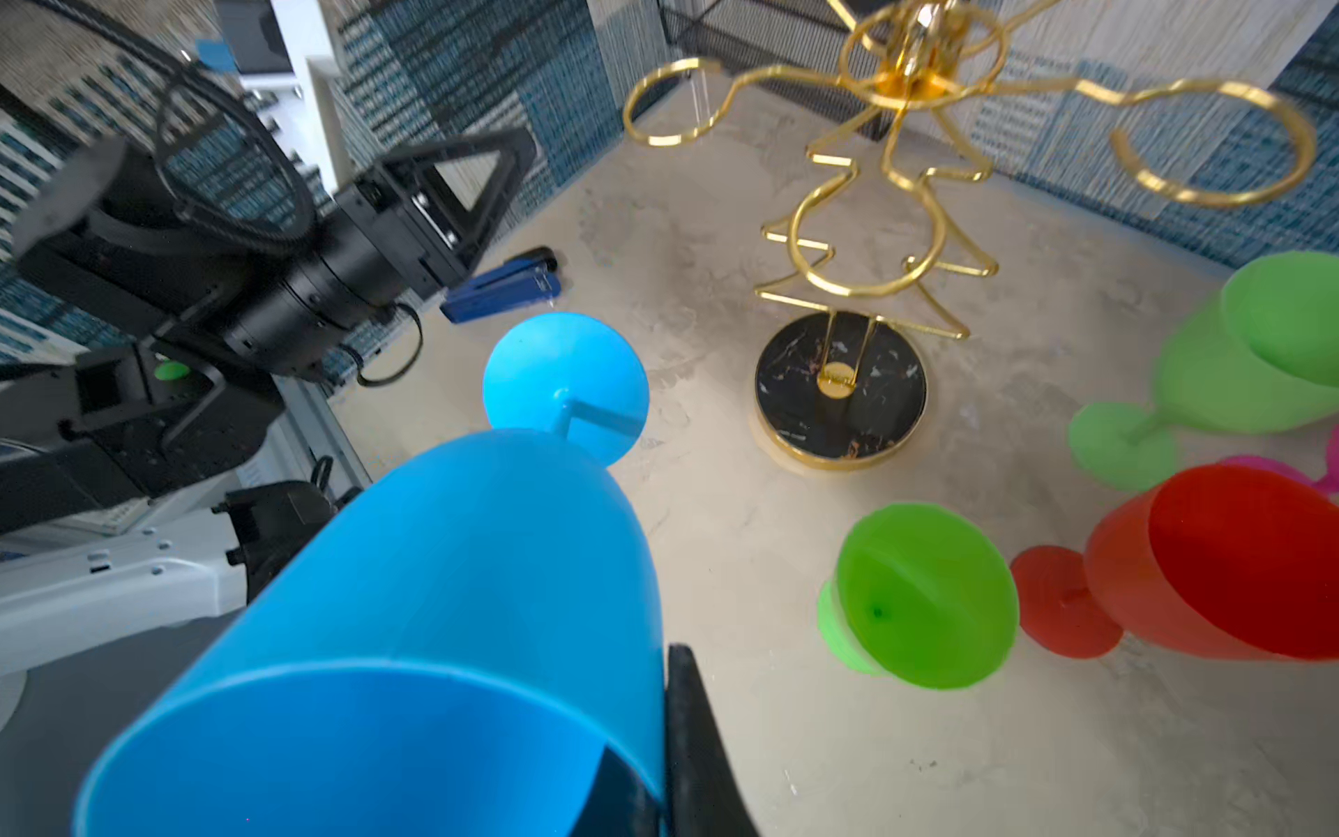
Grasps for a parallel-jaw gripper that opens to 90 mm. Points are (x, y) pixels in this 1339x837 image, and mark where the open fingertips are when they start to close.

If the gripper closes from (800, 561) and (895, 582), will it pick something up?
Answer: Yes

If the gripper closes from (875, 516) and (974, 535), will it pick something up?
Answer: No

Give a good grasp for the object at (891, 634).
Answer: [[867, 683], [868, 506]]

